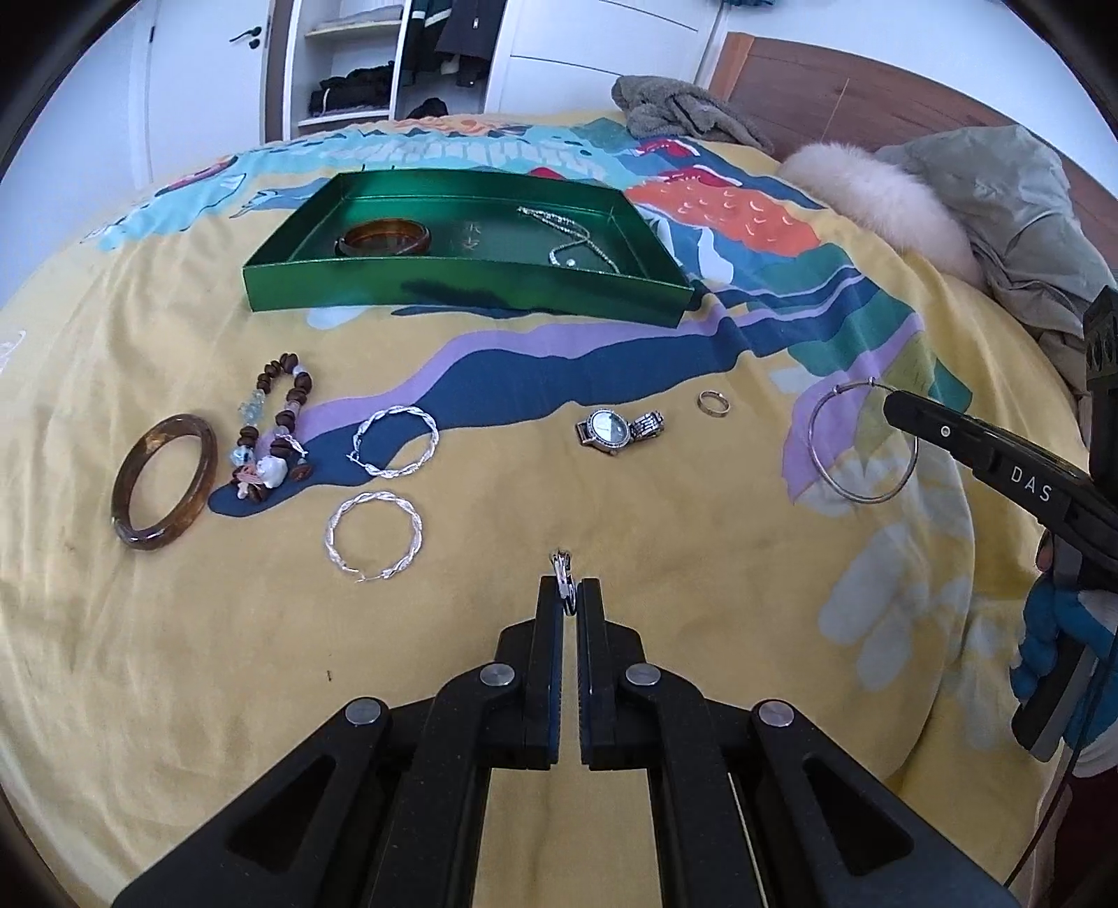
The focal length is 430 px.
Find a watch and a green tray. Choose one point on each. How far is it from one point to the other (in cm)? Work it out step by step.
Watch: at (603, 430), depth ≈ 21.4 cm
Green tray: at (487, 275), depth ≈ 23.6 cm
Offset in the image plane ≈ 11.8 cm
Depth offset = 23.6 − 21.4 = 2.2 cm
Straight-line distance = √(offset in the image plane² + depth offset²) = √(11.8² + 2.2²) = 12.0 cm
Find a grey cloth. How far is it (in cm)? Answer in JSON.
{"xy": [650, 118], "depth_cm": 62.9}
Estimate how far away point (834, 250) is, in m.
0.359
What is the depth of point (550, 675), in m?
0.079
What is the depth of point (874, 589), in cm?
18.2
